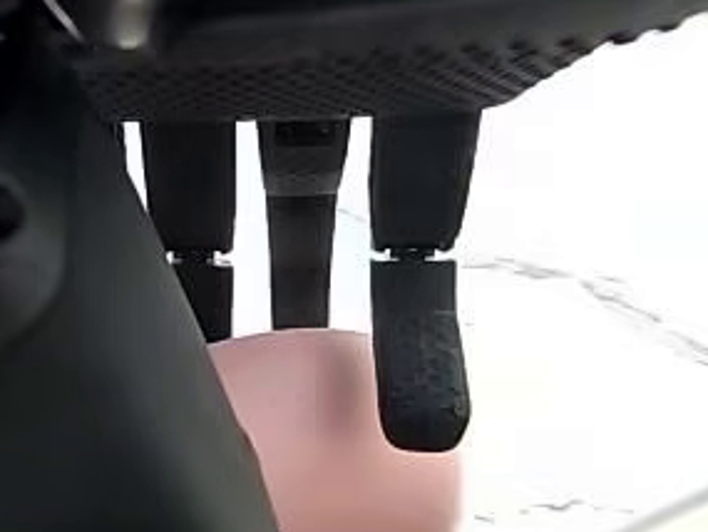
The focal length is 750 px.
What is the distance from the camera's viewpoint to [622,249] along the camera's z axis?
1.389ft

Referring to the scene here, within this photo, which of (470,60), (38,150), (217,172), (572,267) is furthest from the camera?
(572,267)

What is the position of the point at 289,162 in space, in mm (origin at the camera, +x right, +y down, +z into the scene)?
(-12, -18, 133)

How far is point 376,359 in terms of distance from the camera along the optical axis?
5.24 inches

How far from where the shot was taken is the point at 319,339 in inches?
5.31

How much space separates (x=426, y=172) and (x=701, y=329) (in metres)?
0.33

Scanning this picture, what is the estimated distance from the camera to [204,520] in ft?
0.20

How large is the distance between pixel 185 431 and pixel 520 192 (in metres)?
0.40

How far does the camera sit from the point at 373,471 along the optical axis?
0.461 feet

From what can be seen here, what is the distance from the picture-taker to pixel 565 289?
0.43 metres

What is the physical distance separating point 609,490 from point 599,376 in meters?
0.06

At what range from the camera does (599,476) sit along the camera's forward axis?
410mm

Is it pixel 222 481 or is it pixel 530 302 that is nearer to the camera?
pixel 222 481

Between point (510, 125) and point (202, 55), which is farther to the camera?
point (510, 125)

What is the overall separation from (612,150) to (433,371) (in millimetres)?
335

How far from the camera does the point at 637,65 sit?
43.5 cm

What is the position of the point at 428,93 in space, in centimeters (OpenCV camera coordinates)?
(0.8, -1.9, 8.7)

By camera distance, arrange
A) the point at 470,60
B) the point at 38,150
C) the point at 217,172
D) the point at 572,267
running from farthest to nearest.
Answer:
the point at 572,267 > the point at 217,172 > the point at 470,60 > the point at 38,150

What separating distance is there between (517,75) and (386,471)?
8.6 centimetres

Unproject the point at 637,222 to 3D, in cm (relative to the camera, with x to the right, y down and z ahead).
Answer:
(14.6, -2.2, 42.4)

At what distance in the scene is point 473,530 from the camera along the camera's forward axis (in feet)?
1.38
